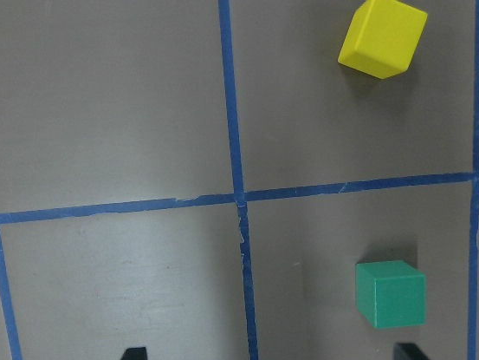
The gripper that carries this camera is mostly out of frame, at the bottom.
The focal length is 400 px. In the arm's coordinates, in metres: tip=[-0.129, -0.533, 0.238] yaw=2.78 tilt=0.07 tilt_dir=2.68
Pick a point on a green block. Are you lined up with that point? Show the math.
Green block: at (389, 294)
Spot straight below the gripper: (233, 238)
Gap right in the image ~ 0.139 m
Gap up in the image ~ -0.047 m
Image right, in the arm's axes = (cos(yaw), sin(yaw)) = (cos(2.78), sin(2.78)) = (-0.935, 0.354)
Image up, in the arm's axes = (-sin(yaw), cos(yaw)) = (-0.354, -0.935)
Move = gap right * image right + gap up * image up = 0.139 * (-0.935, 0.354) + (-0.047) * (-0.354, -0.935) = (-0.113, 0.093) m
Goal = tip + move = (-0.129, -0.533) + (-0.113, 0.093) = (-0.242, -0.440) m
Distance to move = sqrt((-0.113)**2 + 0.093**2) = 0.146 m
Lined up (within 0.02 m)? 0.146 >= 0.02, so no
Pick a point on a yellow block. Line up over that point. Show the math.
Yellow block: at (384, 37)
Spot straight below the gripper: (233, 238)
Gap right in the image ~ 0.125 m
Gap up in the image ~ 0.175 m
Image right, in the arm's axes = (cos(yaw), sin(yaw)) = (cos(2.78), sin(2.78)) = (-0.935, 0.354)
Image up, in the arm's axes = (-sin(yaw), cos(yaw)) = (-0.354, -0.935)
Move = gap right * image right + gap up * image up = 0.125 * (-0.935, 0.354) + 0.175 * (-0.354, -0.935) = (-0.179, -0.119) m
Goal = tip + move = (-0.129, -0.533) + (-0.179, -0.119) = (-0.308, -0.652) m
Distance to move = sqrt((-0.179)**2 + (-0.119)**2) = 0.215 m
Already lined up (within 0.02 m)? 0.215 >= 0.02, so no
